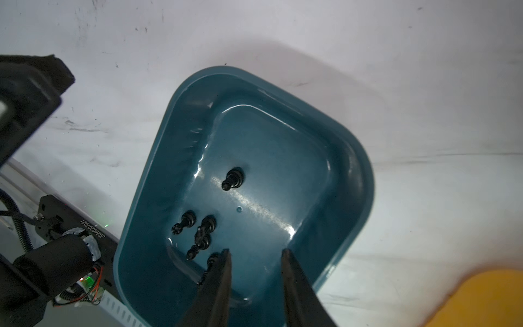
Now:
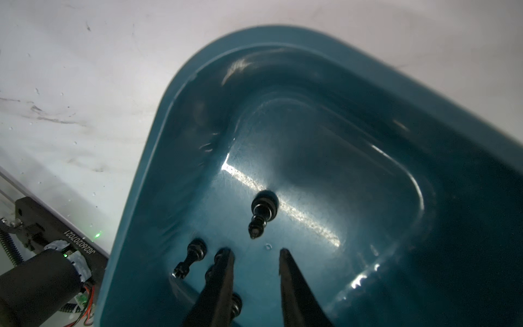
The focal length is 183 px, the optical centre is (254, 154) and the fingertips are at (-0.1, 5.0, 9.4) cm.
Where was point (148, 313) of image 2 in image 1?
[150, 268]
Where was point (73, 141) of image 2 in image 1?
[97, 144]
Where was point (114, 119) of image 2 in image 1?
[130, 125]
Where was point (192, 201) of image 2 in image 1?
[184, 181]
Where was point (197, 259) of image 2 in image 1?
[188, 225]
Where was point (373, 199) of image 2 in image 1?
[301, 165]
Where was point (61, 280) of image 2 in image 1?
[78, 257]
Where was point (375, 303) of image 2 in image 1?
[309, 237]
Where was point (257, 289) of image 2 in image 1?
[233, 246]
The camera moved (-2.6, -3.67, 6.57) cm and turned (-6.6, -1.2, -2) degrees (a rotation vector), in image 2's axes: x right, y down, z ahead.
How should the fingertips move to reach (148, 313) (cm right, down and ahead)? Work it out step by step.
In image 1: (150, 268)
Lens distortion: small
Corrected for the turn = (150, 268) rotated by (6.6, 1.2, 2) degrees = (158, 236)
Parallax in y = 236 − 313 = -77 px
Pixels from centre = 236 − 154 = 82 px
Depth = (focal length × move down − pixels from centre × move ahead) ÷ parallax = (183 × (-3.67) − 82 × 6.57) ÷ (-77) = (-671.61 − 538.74) ÷ (-77) = -1210.35 ÷ (-77) = 15.7 cm
Right of the camera ≈ -9.1 cm
Down from the camera ≈ 12.8 cm
Offset = (right, down, depth) − fingertips = (-9.1, 12.8, 15.7) − (-0.1, 5.0, 9.4) = (-9.0, 7.8, 6.3) cm
Would the fingertips close on that exact spot? no
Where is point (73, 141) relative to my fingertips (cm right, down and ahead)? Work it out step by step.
In image 1: (97, 144)
Lens distortion: small
Corrected for the turn = (97, 144) rotated by (6.6, 1.2, 2) degrees = (102, 118)
Parallax in x = 102 − 73 = 29 px
Pixels from centre = 102 − 254 = -152 px
Depth = (focal length × move right − pixels from centre × move ahead) ÷ parallax = (183 × (-2.6) − (-152) × 6.57) ÷ 29 = (-475.8 − (-998.64)) ÷ 29 = 522.84 ÷ 29 = 18.0 cm
Right of the camera = (x − centre x) × depth ÷ focal length = (73 − 254) × 18.0 ÷ 183 = -17.8 cm
Down from the camera = (y − centre y) × depth ÷ focal length = (141 − 154) × 18.0 ÷ 183 = -1.3 cm
Offset = (right, down, depth) − fingertips = (-17.8, -1.3, 18.0) − (-0.1, 5.0, 9.4) = (-17.7, -6.3, 8.6) cm
Would the fingertips close on that exact spot? no
